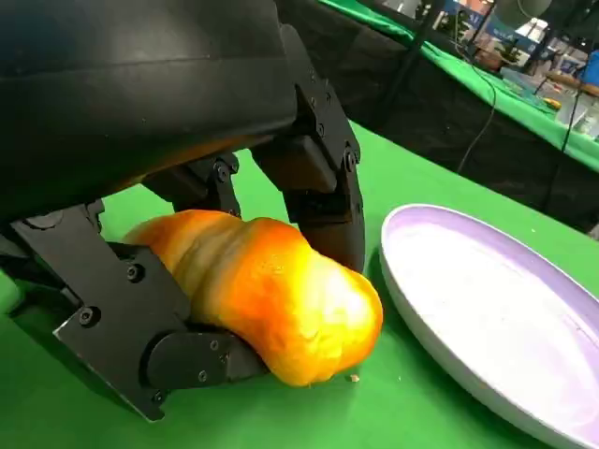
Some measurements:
The 3D distance between the spot at pixel (553, 95) and the plate at (440, 319) comes to 1.324 m.
In camera coordinates, the spot at pixel (533, 160) has a depth of 0.870 m.
Measured in 3D, the distance from the spot at pixel (495, 293) to the spot at pixel (501, 307) is 0.015 m.
From the lens, the plate at (440, 319) is about 0.221 m away.
In the real scene, the spot at pixel (420, 34) and the spot at pixel (466, 263) are separated by 0.676 m, point to point.
The spot at pixel (243, 205) sits 0.241 m from the camera.
The z-distance from the camera to the spot at pixel (495, 293) is 0.272 m.
The distance between the lens and the spot at pixel (553, 95) is 1.204 m.
